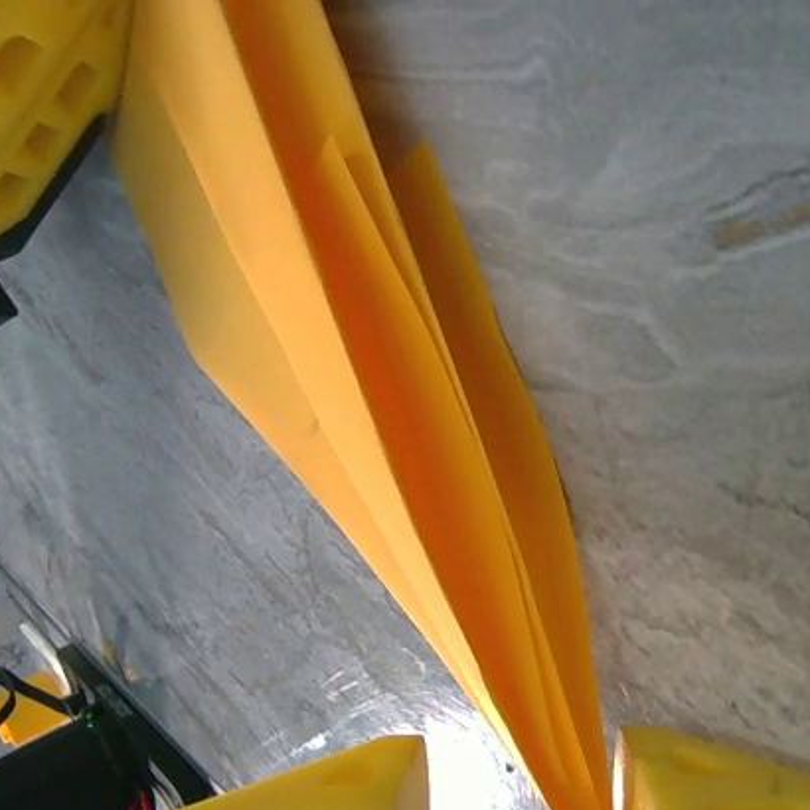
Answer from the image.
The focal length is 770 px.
<question>Looking at this photo, what's the depth of the thin orange paper sheet @ (328,295)?
A. 9.6 cm B. 23.5 cm C. 15.0 cm D. 36.8 cm</question>
<answer>A</answer>
<question>The thin orange paper sheet @ (328,295): left or right of the hand?
A. left B. right</question>
<answer>A</answer>
<question>Do the fingers need to come up or go down in the wrist cam's view to aim at the thin orange paper sheet @ (328,295)?
A. down B. up</question>
<answer>B</answer>
